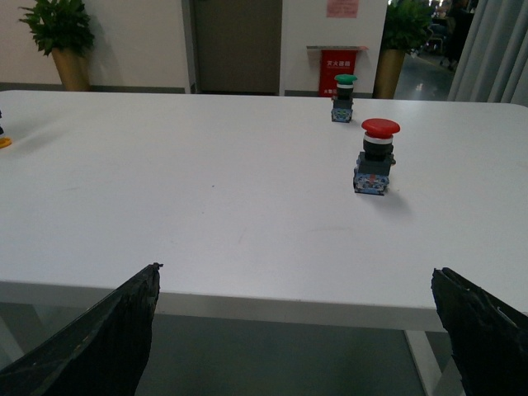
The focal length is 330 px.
how far to the red-capped button from the fingertips
Options: 27.3 centimeters | 44.6 centimeters
27.3 centimeters
